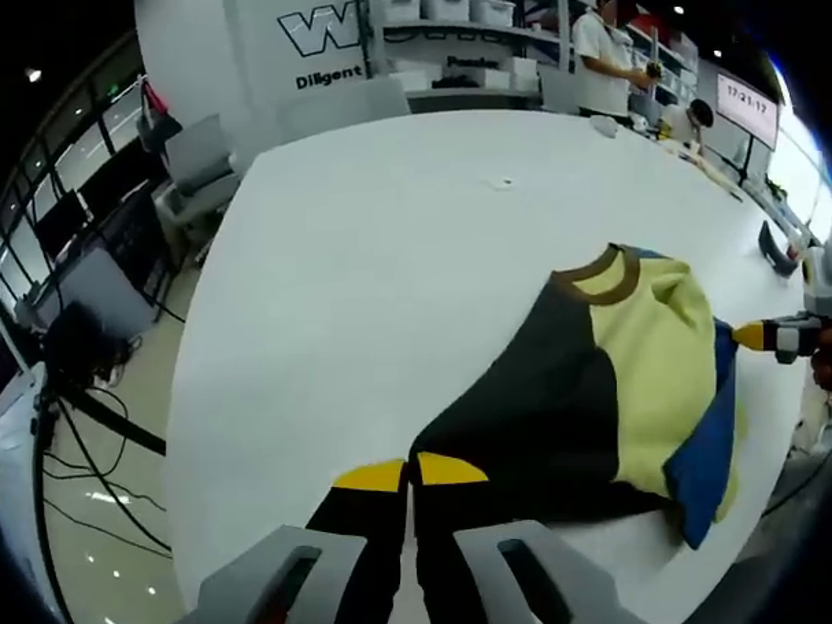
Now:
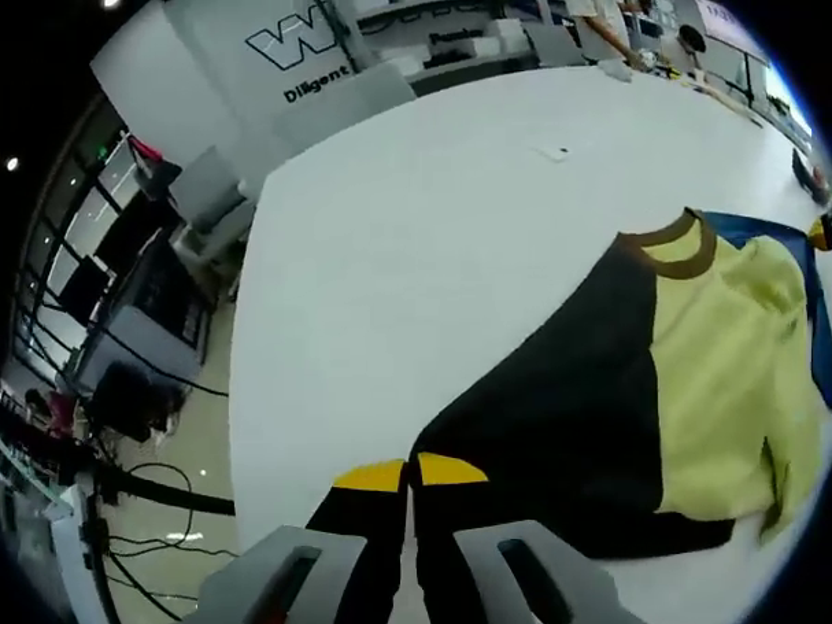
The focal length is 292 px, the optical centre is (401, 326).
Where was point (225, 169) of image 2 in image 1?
[222, 138]
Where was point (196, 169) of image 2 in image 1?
[195, 131]
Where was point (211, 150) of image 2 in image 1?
[215, 117]
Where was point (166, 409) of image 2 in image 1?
[113, 360]
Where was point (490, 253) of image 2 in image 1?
[416, 245]
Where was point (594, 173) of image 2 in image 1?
[529, 202]
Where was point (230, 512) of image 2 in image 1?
[161, 451]
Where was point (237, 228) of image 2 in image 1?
[218, 198]
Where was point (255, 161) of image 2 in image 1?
[251, 137]
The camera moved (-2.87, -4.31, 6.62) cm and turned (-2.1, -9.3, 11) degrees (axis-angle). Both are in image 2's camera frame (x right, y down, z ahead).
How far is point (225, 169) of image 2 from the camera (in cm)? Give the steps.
In image 1: (222, 138)
Lens distortion: too large to triangulate
Estimated depth ≈ 145.6 cm
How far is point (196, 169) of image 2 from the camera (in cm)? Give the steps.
In image 1: (195, 131)
Lens distortion: too large to triangulate
Estimated depth ≈ 136.7 cm
